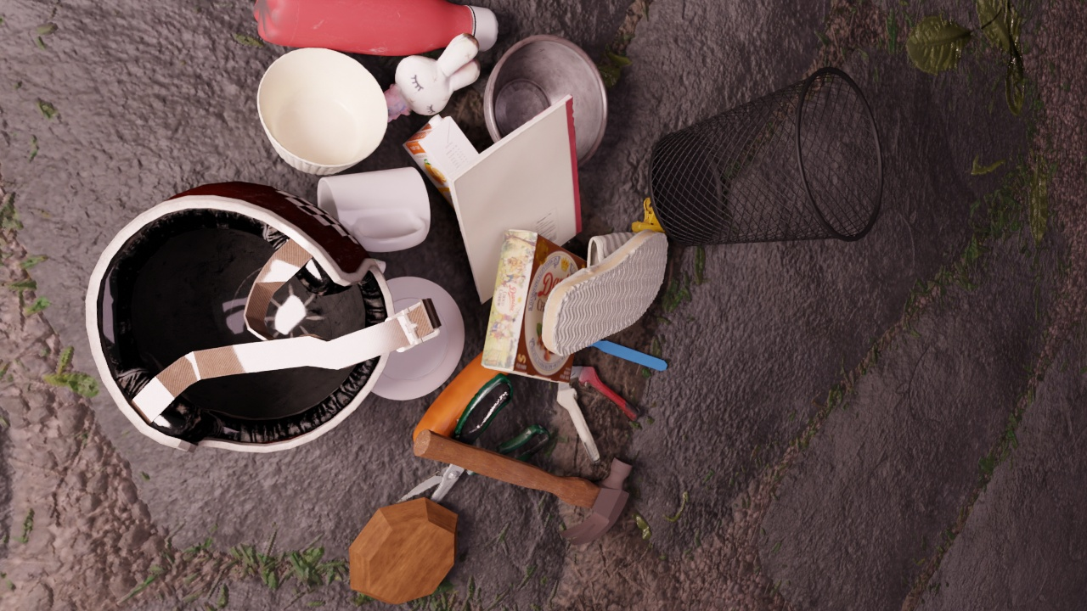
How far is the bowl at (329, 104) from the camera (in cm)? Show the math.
Opposite edges: (257, 111), (387, 111)
Real size across the view ≈ 12.2 cm
Size in the image = 387 - 257 = 130 px
Focal length ≈ 780 px
Distance = focal length · real size / size in the image = 780 · 12.2 / 130 = 73.2 cm
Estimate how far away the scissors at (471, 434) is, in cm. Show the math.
Opposite edges: (396, 502), (512, 386)
Real size across the view ≈ 18.5 cm
Size in the image = √((512 - 396)² + (502 - 386)²) = 164 px
Distance = focal length · real size / size in the image = 780 · 18.5 / 164 = 88.0 cm
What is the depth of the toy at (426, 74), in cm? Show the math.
Opposite edges: (385, 100), (477, 61)
Real size across the view ≈ 10.1 cm
Size in the image = √((477 - 385)² + (100 - 61)²) = 100 px
Distance = focal length · real size / size in the image = 780 · 10.1 / 100 = 78.8 cm
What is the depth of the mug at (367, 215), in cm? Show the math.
Opposite edges: (318, 205), (430, 205)
Real size across the view ≈ 10.9 cm
Size in the image = 430 - 318 = 112 px
Distance = focal length · real size / size in the image = 780 · 10.9 / 112 = 75.9 cm
